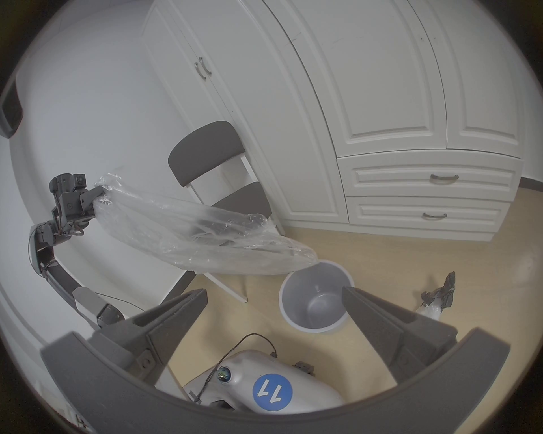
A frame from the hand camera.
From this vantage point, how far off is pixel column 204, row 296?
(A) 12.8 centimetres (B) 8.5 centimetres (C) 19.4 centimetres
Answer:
B
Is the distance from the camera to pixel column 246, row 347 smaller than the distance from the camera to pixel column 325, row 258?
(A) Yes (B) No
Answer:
A
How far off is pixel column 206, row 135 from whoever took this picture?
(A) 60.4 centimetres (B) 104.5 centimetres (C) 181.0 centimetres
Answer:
A
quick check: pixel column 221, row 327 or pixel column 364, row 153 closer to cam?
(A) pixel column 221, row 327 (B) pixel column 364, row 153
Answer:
B
